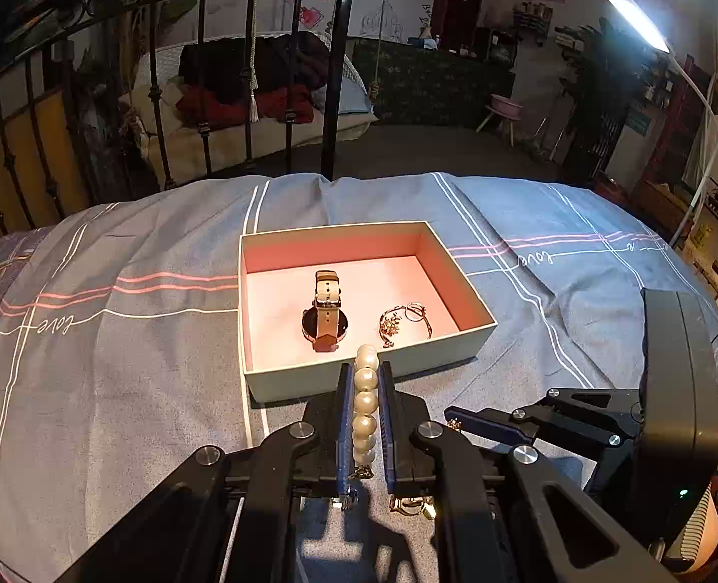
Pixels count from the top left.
Using depth, how far is the brown-strap watch at x=325, y=315 from the point at x=230, y=435, in cm? Use a full sentence. If something is missing from the image, reply "can't see it".
Going straight from the brown-strap watch at x=325, y=315 to the point at x=230, y=435 covers 11.6 centimetres.
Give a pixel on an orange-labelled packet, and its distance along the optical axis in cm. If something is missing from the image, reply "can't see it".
can't see it
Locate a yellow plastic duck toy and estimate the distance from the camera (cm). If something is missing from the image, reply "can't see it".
can't see it
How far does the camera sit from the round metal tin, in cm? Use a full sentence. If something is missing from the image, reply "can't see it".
can't see it
Estimate depth: the point at x=400, y=100. (in cm) Use a full sentence.
By my estimate, the point at x=400, y=100 is 210.9 centimetres from the camera.
Camera-to-open pink-lined box at x=301, y=379 range, in cm? Use a full sentence. If something is missing from the image, reply "can't see it".
The distance from the camera to the open pink-lined box at x=301, y=379 is 20.2 centimetres.
